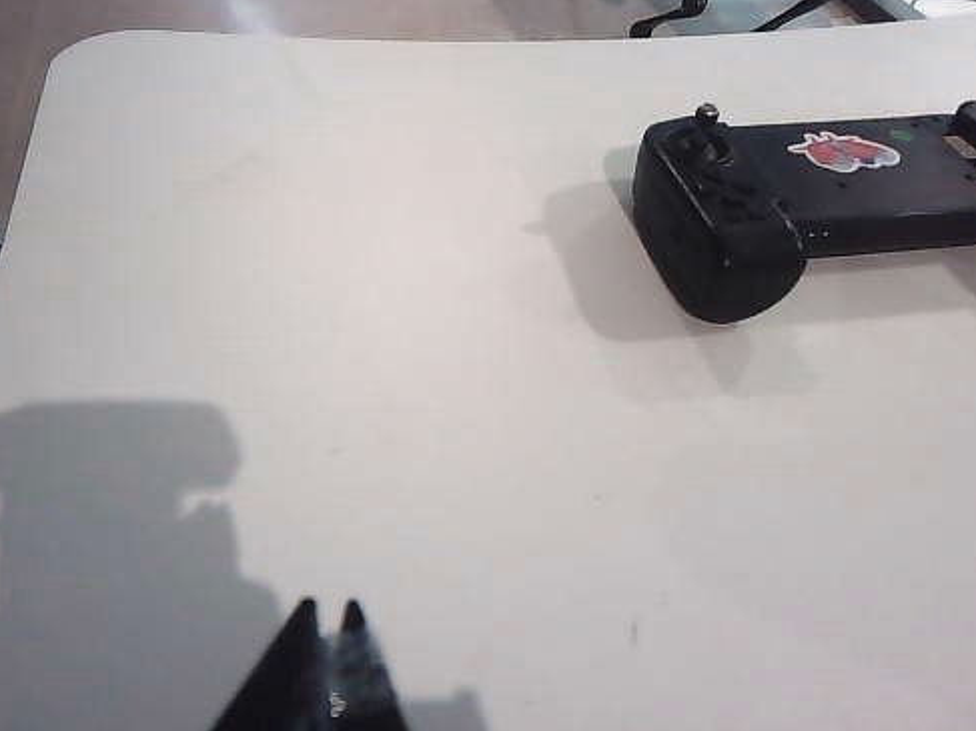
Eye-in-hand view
<question>left or right of the gripper, the red cartoon sticker at (x=840, y=153)? Tell me briefly.</question>
<answer>Right, as far as I can tell.</answer>
<question>Please report the distance between the lens and the red cartoon sticker at (x=840, y=153). Answer in centimeters. Tell me briefly.</question>
<answer>I'd estimate 42.6 cm.</answer>
